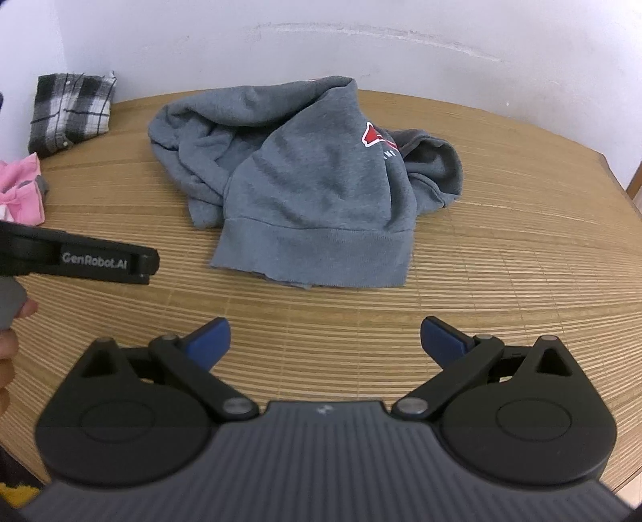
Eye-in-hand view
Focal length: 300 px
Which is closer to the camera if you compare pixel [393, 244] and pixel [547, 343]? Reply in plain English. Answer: Going with pixel [547, 343].
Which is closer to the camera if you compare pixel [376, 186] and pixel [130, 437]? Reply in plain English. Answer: Going with pixel [130, 437].
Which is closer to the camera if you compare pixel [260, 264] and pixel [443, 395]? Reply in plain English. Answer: Going with pixel [443, 395].
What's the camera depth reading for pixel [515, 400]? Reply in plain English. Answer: I'd say 55 mm.
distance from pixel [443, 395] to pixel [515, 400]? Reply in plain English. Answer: Somewhere around 18 mm.
